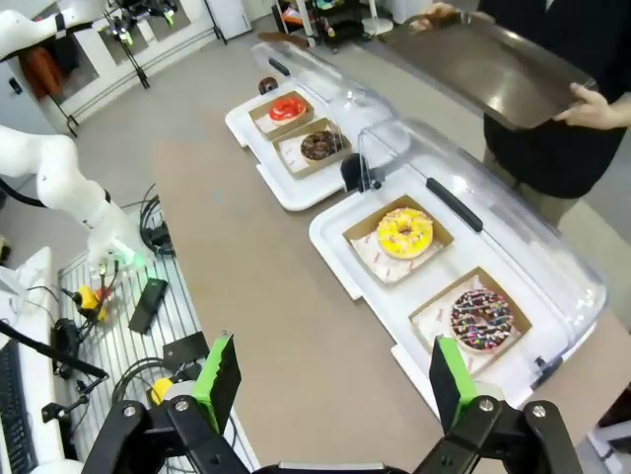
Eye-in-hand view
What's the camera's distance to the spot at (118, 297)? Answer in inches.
roughly 34.8 inches
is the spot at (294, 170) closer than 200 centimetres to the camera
yep
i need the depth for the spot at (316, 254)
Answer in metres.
roughly 0.641 metres
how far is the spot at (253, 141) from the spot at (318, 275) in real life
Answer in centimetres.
roughly 41.7 centimetres
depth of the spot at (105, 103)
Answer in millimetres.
roughly 3329 millimetres
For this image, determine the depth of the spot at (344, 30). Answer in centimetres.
roughly 272.1 centimetres
